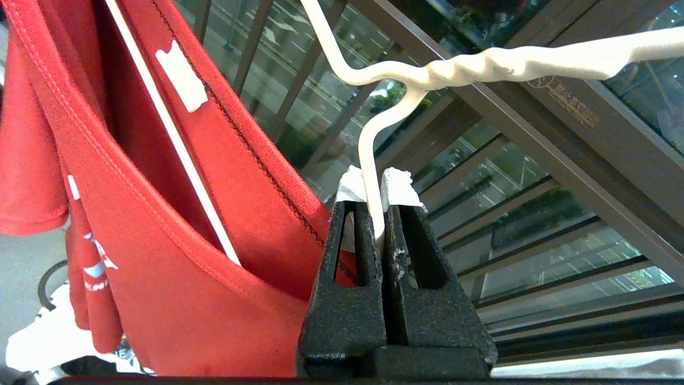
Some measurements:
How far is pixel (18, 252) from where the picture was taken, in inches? 38.1 inches.
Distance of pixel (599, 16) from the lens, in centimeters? 46.1 centimeters.
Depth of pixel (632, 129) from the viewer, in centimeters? 51.7 centimeters.
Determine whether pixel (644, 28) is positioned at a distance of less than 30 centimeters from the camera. Nope.
